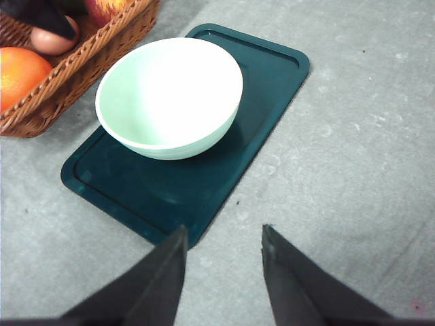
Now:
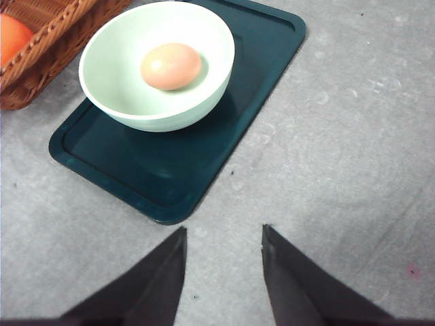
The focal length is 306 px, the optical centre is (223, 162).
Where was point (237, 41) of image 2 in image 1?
[245, 76]
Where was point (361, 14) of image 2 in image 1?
[363, 51]
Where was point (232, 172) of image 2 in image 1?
[238, 202]
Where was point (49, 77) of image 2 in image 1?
[63, 106]
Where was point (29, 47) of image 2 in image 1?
[48, 80]
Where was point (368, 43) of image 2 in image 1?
[370, 78]
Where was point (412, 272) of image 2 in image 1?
[416, 307]
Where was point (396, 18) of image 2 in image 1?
[397, 55]
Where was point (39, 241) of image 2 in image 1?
[47, 267]
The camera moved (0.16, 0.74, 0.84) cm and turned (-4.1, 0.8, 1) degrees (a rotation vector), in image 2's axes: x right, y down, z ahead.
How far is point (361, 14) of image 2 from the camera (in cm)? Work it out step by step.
In image 1: (363, 51)
Lens distortion: small
Without the rotation = (363, 51) rotated by (4.1, -0.8, -1) degrees = (360, 24)
Shift in y = 24 - 14 = 10 px
Pixels from centre = 24 - 162 = -138 px
Depth = (focal length · move down - pixels from centre · move ahead) / shift = (306 · 0.74 - (-138) · 0.84) / 10 = (226.44 - (-115.92)) / 10 = 342.36 / 10 = 34.2 cm
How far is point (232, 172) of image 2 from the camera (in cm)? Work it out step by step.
In image 1: (238, 202)
Lens distortion: small
Without the rotation = (238, 202) rotated by (4.1, -0.8, -1) degrees = (234, 180)
Shift in y = 180 - 172 = 8 px, too small to triangulate
Depth by eye ≈ 27.8 cm
